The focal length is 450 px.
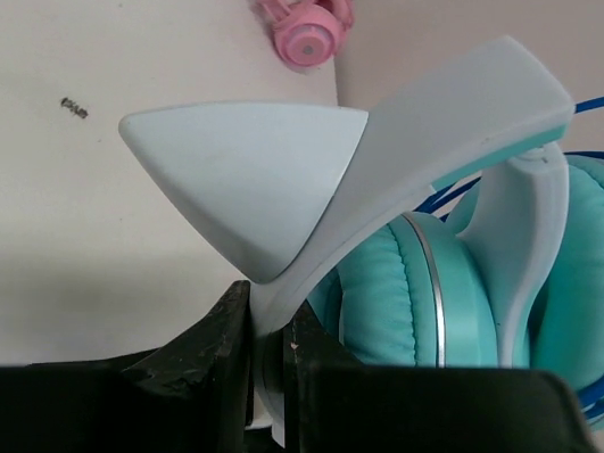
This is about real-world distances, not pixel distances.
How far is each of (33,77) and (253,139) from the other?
0.43 metres

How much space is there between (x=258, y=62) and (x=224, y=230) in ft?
2.20

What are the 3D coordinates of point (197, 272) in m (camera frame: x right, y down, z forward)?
(-0.133, 0.059, 0.563)

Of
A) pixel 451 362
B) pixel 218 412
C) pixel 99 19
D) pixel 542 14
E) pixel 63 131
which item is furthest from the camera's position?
pixel 542 14

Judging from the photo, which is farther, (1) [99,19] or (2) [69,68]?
(1) [99,19]

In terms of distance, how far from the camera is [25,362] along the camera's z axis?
1.261ft

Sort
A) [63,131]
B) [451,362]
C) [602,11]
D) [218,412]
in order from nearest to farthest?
[218,412], [451,362], [63,131], [602,11]

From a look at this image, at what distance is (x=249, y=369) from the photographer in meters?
0.13

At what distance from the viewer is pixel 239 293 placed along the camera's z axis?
0.13m

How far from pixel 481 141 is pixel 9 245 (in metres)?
0.42

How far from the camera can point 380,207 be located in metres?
0.09

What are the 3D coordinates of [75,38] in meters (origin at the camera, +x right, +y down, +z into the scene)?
(-0.234, -0.195, 0.458)

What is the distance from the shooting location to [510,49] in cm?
8.0

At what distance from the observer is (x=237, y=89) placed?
662mm

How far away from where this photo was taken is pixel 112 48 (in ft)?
1.62

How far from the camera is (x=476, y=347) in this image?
0.10 metres

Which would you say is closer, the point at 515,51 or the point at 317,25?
the point at 515,51

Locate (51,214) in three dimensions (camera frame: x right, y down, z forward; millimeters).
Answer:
(-240, -12, 418)

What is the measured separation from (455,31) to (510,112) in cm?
82.1

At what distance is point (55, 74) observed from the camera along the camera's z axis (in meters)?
0.44

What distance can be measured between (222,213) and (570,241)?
0.269 ft

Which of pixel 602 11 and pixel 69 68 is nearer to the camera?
pixel 69 68

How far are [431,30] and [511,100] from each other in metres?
0.84
